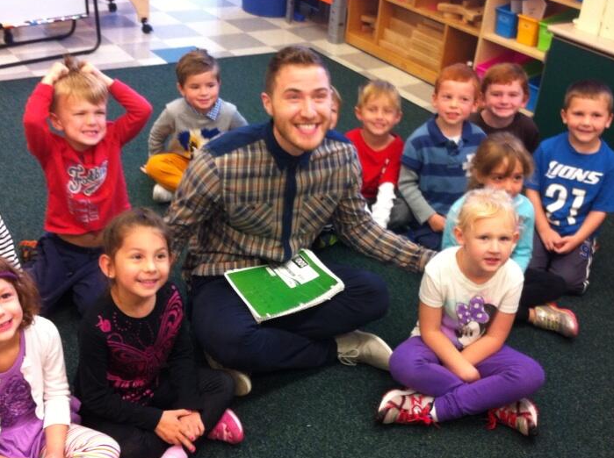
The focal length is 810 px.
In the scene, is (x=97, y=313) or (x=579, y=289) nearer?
(x=97, y=313)

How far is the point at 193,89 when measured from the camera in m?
2.95

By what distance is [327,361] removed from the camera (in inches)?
92.0

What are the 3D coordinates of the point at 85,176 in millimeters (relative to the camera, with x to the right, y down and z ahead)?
(-665, -157, 2423)

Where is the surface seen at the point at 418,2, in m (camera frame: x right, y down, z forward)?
(0.66, -1.34, 4.78)

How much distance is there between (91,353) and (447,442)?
3.06 ft

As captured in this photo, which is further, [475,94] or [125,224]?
[475,94]

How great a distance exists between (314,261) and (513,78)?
1.12 meters

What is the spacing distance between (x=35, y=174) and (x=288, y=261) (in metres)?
1.47

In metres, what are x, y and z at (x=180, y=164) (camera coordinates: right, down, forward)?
(-0.48, -0.25, 3.09)

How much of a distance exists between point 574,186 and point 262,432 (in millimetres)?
1444

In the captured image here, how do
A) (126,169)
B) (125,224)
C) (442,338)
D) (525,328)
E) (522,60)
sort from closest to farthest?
1. (125,224)
2. (442,338)
3. (525,328)
4. (126,169)
5. (522,60)

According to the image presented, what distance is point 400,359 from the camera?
219cm

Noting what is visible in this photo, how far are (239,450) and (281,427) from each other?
14 cm

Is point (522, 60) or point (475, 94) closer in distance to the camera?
point (475, 94)

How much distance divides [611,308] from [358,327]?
3.22ft

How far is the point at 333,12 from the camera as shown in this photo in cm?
522

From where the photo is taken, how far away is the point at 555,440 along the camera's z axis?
2156 millimetres

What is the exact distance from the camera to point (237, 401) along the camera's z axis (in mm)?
2174

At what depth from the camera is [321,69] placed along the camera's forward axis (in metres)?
1.99

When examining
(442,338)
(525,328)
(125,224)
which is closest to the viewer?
(125,224)

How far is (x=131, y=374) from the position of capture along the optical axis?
194cm

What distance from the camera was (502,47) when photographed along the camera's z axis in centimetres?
441
